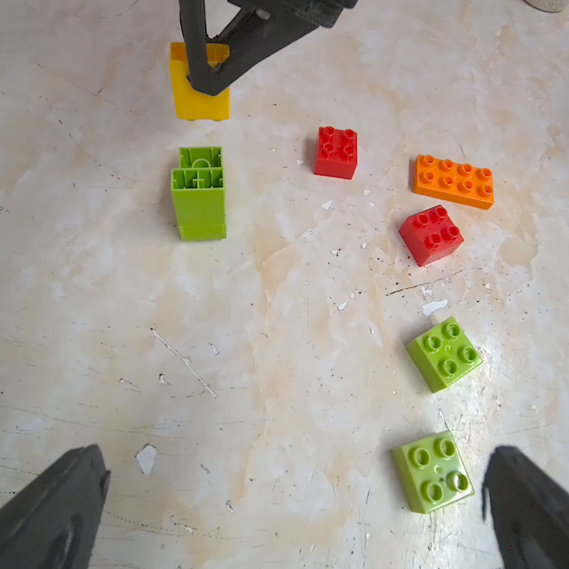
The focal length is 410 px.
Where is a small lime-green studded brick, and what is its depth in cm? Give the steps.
Pixel: (436, 480)
Opposite edges: (402, 484), (462, 462)
Size in pixels = sqrt((462 - 402)**2 + (484 - 462)**2) = 64 px
Actual size ~ 3.5 cm
Distance from the camera = focal length * actual size / size in pixels = 410 * 3.5 / 64 = 22.4 cm
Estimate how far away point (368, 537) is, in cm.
22.4
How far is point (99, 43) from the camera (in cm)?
37.7
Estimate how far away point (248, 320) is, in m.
0.273
